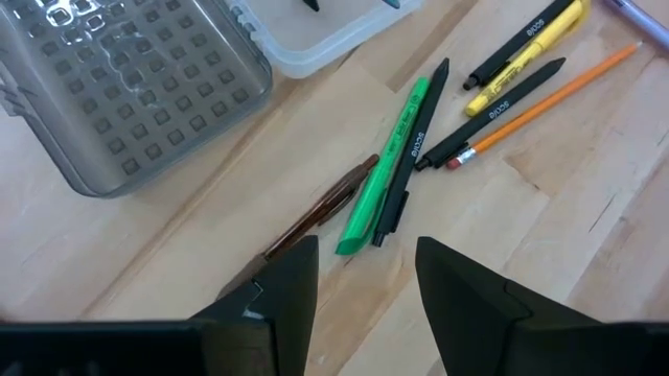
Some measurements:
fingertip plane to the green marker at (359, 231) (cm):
10.1
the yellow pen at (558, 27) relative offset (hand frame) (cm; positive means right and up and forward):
[15.9, 8.6, 18.8]
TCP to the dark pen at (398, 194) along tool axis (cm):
11.7
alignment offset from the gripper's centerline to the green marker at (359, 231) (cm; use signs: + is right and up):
[0.3, -4.3]
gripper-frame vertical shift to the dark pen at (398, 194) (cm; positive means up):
-2.4
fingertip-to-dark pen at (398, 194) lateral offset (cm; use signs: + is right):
3.1
